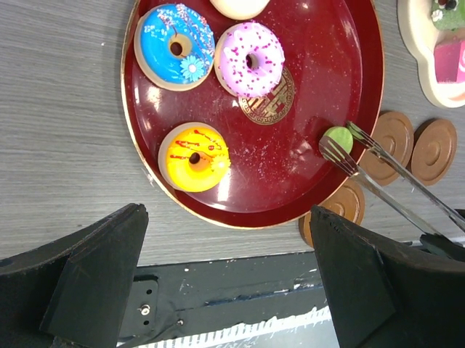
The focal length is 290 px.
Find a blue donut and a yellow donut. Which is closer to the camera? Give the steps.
Blue donut: pixel (170, 23), depth ≈ 22.4 cm
Yellow donut: pixel (194, 162), depth ≈ 29.3 cm
Comparison: 22.4 < 29.3
Answer: blue donut
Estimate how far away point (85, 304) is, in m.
0.09
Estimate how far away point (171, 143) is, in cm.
25.7
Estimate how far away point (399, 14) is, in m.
0.36
